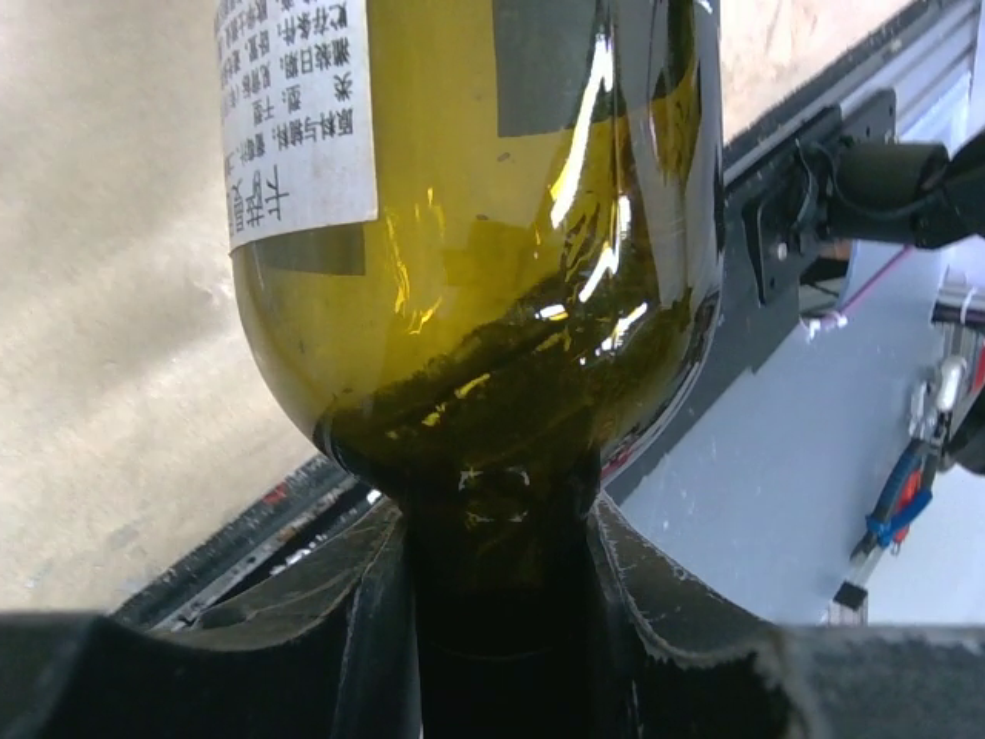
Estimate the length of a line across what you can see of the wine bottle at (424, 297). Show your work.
True size ≈ 6.8 cm
Opposite edges: (237, 297), (717, 297)
Apparent size = 717 − 237 = 480 px
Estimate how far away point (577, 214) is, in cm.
7.8
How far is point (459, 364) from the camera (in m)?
0.078
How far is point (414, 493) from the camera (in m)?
0.090
